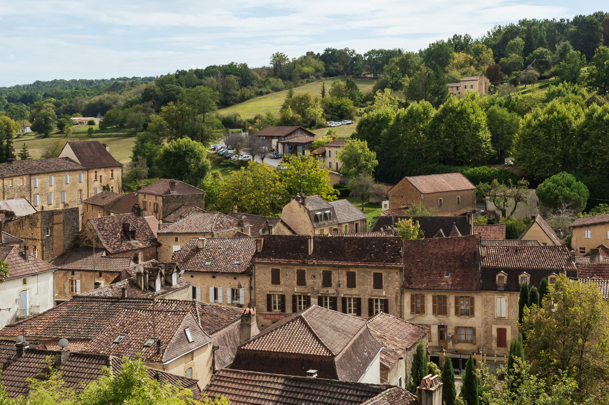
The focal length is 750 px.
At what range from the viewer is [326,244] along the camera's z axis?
46887 mm

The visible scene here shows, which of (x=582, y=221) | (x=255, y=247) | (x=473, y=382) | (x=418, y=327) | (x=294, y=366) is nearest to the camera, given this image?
(x=294, y=366)

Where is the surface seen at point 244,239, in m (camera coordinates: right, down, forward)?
(-4.23, 2.61, 52.32)

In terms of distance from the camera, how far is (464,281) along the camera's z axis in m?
45.4

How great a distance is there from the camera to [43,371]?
24.6 metres

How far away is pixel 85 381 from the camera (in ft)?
77.0

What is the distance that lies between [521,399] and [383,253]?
93.0 feet

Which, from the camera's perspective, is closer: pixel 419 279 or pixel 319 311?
pixel 319 311

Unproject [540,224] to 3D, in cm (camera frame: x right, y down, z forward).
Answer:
(1947, 186, 6200)

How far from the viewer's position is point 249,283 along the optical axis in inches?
1878

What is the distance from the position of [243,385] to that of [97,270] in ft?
100

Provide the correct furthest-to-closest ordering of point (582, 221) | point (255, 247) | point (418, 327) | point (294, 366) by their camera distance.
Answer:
point (582, 221) > point (255, 247) > point (418, 327) > point (294, 366)

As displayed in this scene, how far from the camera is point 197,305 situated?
1343 inches

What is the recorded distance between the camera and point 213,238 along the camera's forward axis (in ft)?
191

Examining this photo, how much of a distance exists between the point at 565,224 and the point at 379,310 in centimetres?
3412

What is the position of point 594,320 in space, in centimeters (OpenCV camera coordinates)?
(1324, 541, 3436)

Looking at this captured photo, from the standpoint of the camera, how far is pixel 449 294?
149ft

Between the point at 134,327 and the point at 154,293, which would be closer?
the point at 134,327

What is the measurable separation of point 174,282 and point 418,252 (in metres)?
15.3

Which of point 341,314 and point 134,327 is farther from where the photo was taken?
point 341,314

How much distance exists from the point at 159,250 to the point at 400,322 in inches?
1129

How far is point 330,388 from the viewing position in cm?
2193

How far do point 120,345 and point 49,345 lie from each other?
3.61 metres
